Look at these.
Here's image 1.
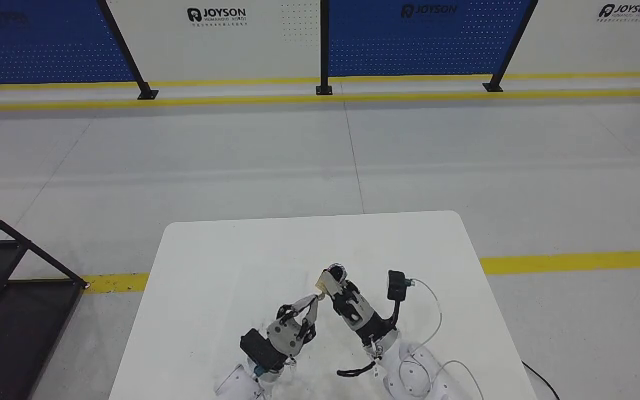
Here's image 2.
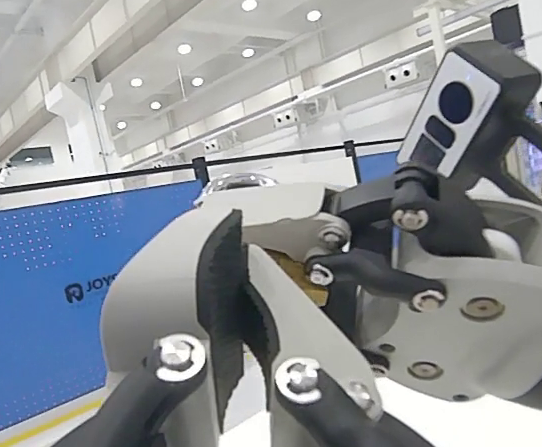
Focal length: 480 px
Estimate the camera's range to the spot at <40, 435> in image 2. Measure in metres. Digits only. 2.02
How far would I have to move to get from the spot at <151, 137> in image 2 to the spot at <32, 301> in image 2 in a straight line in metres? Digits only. 5.99
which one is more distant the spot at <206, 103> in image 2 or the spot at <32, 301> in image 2 spot at <206, 103> in image 2
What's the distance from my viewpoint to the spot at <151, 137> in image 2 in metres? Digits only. 7.73
